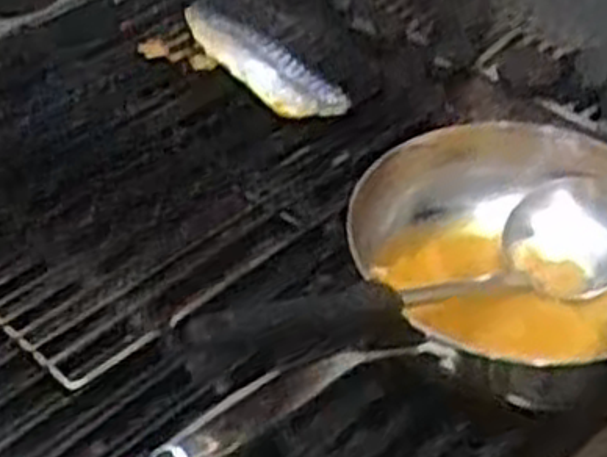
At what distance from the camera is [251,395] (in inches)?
21.71

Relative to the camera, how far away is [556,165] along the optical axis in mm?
753

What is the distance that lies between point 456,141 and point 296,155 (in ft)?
0.45

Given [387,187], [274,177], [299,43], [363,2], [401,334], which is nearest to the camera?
[401,334]

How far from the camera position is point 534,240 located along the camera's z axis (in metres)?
0.76

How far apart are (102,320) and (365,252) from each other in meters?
0.17

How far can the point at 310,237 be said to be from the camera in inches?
30.76

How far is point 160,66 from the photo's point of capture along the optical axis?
910mm

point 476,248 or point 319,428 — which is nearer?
point 319,428

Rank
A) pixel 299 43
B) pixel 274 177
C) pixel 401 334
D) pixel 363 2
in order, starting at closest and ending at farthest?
1. pixel 401 334
2. pixel 274 177
3. pixel 299 43
4. pixel 363 2

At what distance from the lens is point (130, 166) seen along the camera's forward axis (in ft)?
2.73

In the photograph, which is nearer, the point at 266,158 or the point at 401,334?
the point at 401,334

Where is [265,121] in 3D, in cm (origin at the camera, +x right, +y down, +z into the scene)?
(-2.9, -8.0, 86.3)

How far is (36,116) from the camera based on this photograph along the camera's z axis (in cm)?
87.7

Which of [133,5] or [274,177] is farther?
[133,5]

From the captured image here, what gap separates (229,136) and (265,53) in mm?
79

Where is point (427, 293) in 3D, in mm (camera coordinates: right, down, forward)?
(72, 37, 673)

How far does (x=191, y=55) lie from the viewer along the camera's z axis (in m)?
0.91

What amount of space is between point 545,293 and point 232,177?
235mm

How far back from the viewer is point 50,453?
2.143ft

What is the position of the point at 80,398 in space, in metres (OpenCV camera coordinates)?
(-0.131, 0.100, 0.674)

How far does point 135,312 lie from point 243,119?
0.20m

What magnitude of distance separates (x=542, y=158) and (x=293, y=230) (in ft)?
0.56
